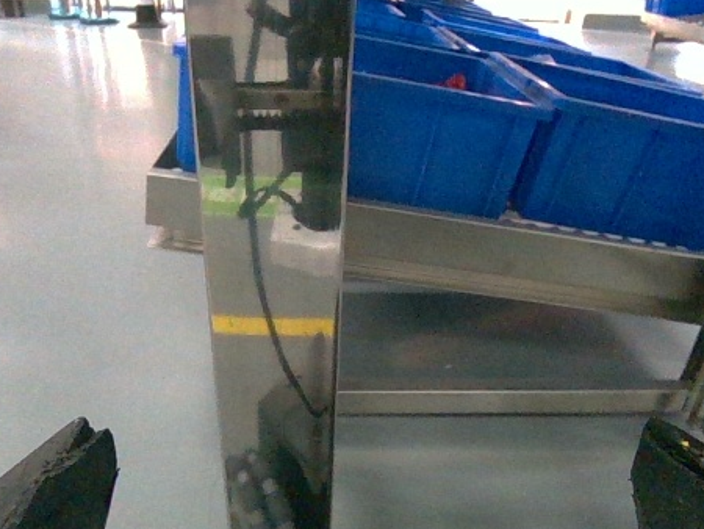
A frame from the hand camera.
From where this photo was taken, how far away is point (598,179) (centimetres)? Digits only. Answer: 88.1
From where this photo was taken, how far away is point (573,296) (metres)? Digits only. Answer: 0.905
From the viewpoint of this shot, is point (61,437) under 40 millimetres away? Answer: Nope
